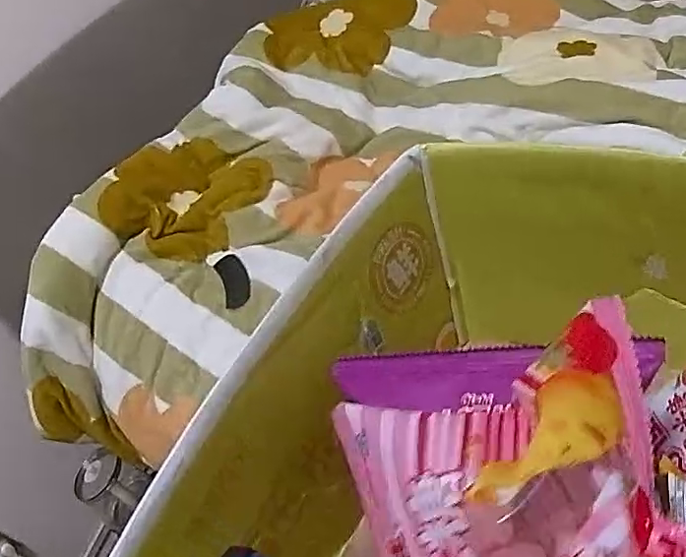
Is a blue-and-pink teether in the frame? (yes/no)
no
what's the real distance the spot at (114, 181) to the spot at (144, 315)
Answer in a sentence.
The distance is about 23.6 cm.
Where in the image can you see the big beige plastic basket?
The camera can't see the big beige plastic basket from here.
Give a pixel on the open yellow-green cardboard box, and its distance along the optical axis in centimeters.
(596, 232), 27.7 cm
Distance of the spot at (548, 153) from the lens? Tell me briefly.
Estimated at 27.0 cm.
